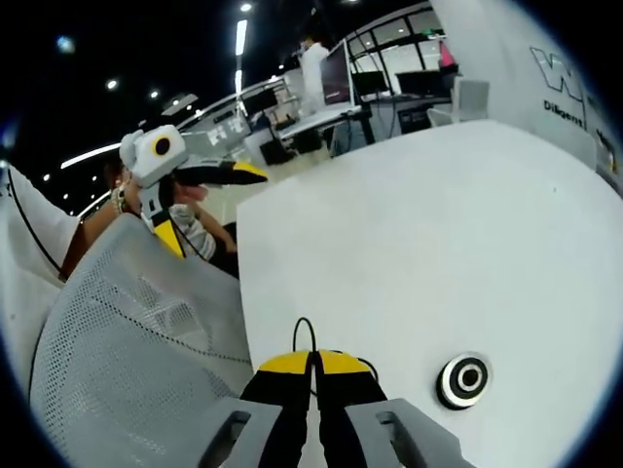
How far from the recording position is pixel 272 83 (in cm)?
387.0

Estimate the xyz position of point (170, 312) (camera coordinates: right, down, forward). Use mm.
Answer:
(-155, 69, 176)

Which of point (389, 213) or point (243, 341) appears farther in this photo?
point (389, 213)

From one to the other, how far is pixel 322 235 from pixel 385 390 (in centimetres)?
21.2

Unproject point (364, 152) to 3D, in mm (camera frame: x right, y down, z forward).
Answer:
(137, -260, 504)

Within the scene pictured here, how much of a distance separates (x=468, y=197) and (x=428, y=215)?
9.0cm

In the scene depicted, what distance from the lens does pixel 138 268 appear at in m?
0.16

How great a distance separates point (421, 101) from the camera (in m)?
1.41

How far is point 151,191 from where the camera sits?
18.8 cm

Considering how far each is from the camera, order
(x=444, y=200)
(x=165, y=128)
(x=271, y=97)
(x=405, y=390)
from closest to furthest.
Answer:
(x=405, y=390)
(x=165, y=128)
(x=444, y=200)
(x=271, y=97)

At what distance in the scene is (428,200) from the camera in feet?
0.89

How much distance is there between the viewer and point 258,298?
0.775 feet

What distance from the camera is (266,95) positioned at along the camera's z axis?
268.4 centimetres

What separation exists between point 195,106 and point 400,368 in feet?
19.01

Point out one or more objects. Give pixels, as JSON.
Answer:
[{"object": "thin rubber ring", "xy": [295, 333]}]

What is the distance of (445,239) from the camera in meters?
0.21

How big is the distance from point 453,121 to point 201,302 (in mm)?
1731

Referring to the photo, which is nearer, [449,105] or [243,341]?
[243,341]
